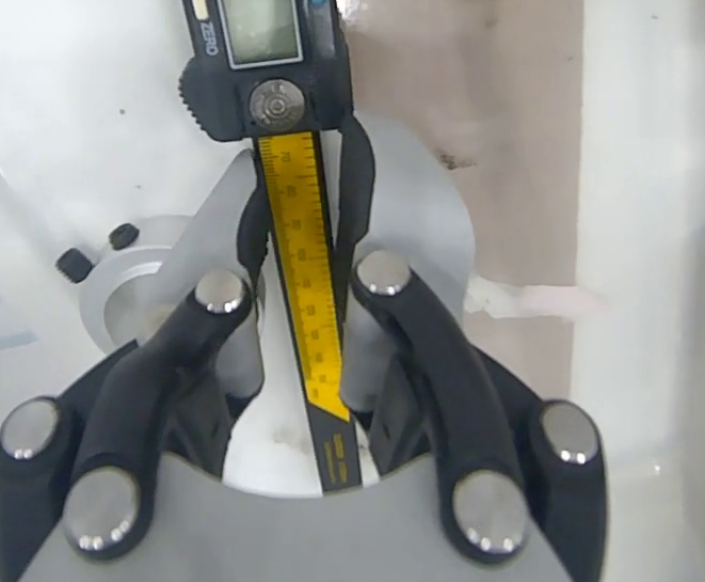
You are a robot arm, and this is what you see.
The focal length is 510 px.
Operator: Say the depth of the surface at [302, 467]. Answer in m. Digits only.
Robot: 0.213
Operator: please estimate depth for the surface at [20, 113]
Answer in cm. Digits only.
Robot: 10.7
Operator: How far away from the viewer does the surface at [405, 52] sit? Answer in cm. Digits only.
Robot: 10.7
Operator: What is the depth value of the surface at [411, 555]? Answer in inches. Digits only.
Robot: 2.5
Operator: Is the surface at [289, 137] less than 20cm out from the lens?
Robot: Yep
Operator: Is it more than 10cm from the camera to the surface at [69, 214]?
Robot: Yep
